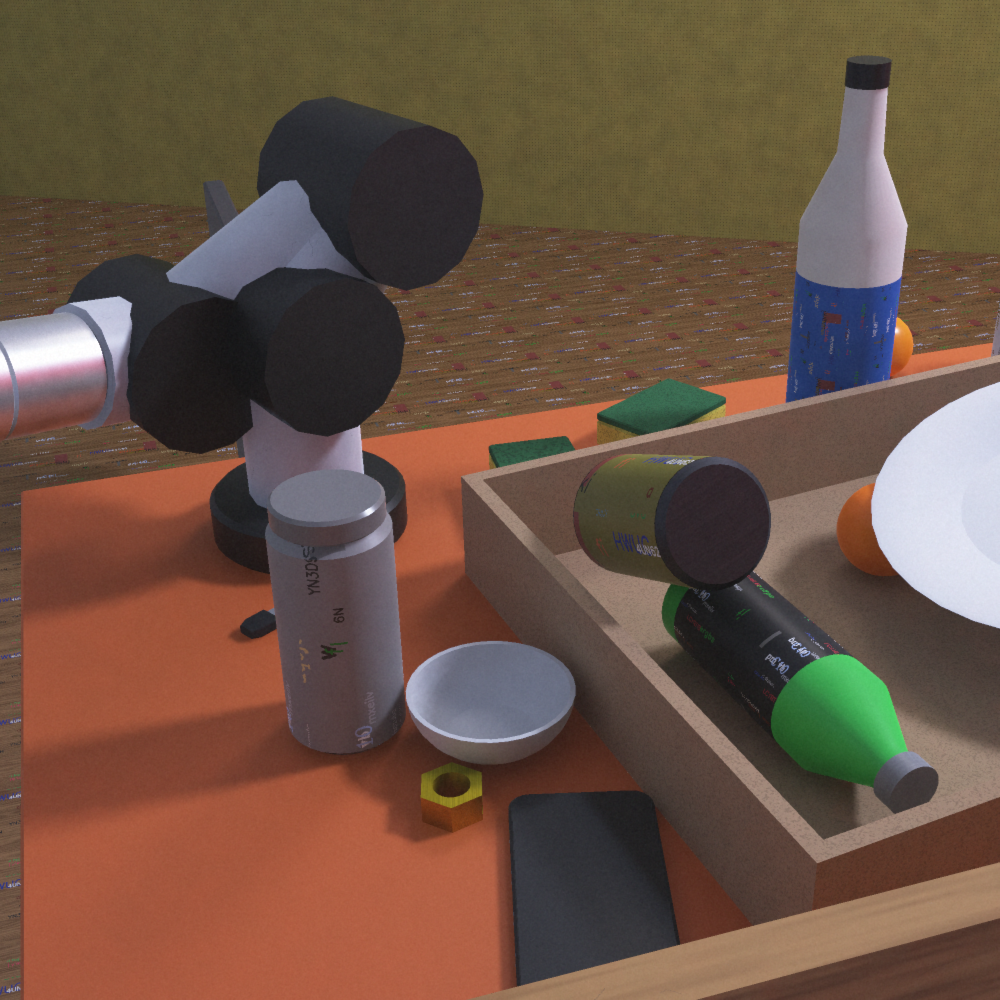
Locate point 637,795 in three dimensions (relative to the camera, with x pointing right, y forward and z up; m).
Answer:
(0.073, 0.736, -0.156)

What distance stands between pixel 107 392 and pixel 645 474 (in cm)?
34.8

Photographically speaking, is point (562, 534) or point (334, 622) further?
point (562, 534)

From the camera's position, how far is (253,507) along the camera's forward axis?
0.971 metres

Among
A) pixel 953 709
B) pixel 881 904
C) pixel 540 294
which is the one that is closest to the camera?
pixel 881 904

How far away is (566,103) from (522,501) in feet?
10.353

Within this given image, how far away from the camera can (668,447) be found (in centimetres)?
96.5

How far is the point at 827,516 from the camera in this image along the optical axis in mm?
1004

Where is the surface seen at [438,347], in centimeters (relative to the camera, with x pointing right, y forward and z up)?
(-14.5, 328.2, 36.0)

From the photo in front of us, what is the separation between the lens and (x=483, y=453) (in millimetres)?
1114

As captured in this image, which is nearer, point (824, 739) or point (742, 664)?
point (824, 739)

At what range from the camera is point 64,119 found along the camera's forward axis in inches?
170.50

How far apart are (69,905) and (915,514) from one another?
1.804 feet

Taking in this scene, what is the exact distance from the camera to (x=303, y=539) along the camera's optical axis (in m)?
0.716

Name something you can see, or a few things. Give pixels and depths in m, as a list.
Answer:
- USB stick (259, 624): 0.889 m
- bowl (491, 701): 0.817 m

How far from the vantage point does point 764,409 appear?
0.997 m

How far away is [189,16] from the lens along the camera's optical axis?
4.062 meters

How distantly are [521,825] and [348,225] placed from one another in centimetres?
38.7
